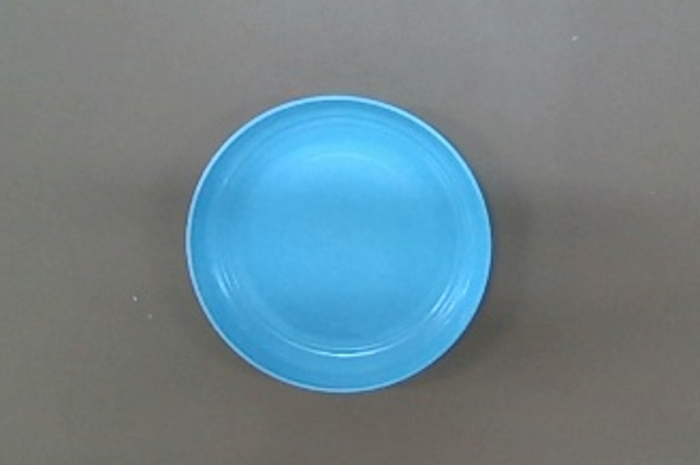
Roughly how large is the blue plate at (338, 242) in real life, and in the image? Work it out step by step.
Real span ≈ 19.6 cm
Edge pixels: (188, 244), (489, 244)
Span in pixels = 489 − 188 = 301 px
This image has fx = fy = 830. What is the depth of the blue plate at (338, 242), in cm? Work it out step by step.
Distance from the camera = focal length × real span / span in pixels = 830 × 19.6 / 301 = 54.0 cm
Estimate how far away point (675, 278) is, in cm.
56.1
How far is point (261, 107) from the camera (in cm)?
54.8
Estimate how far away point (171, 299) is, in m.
0.57
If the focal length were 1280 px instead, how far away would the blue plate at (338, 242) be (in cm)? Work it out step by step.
Distance from the camera = focal length × real span / span in pixels = 1280 × 19.6 / 301 = 83.3 cm
